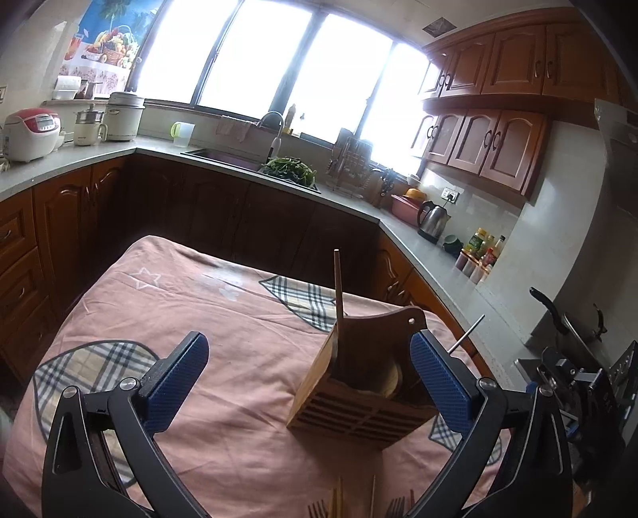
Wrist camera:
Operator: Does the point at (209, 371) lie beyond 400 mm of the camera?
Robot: no
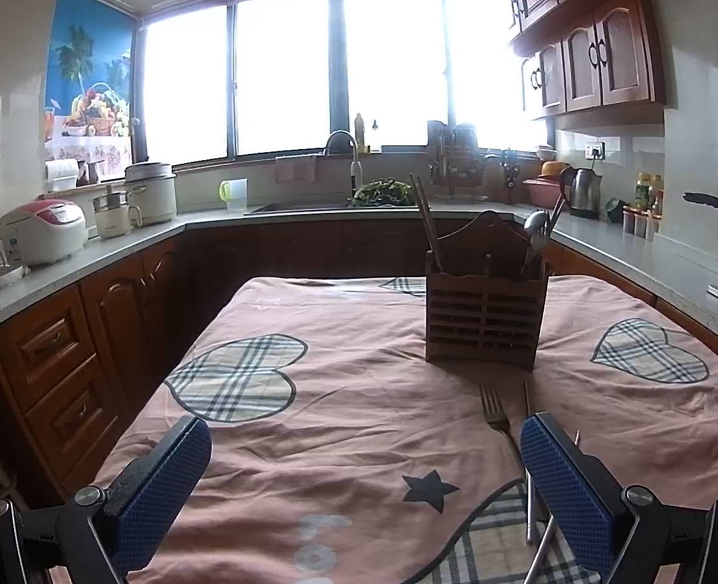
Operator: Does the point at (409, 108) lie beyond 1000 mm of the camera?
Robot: yes
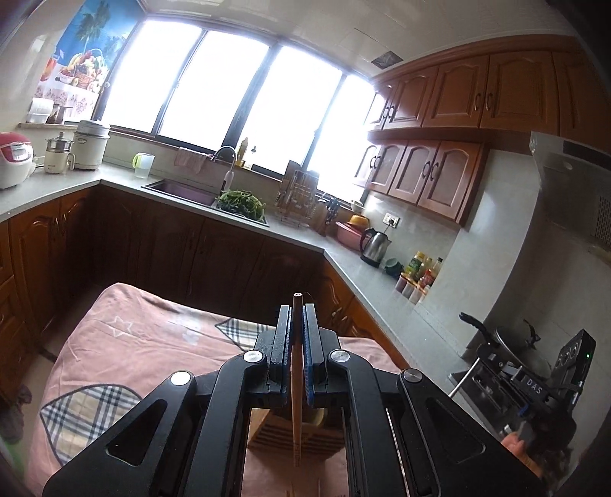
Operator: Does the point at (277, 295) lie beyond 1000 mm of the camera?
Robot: yes
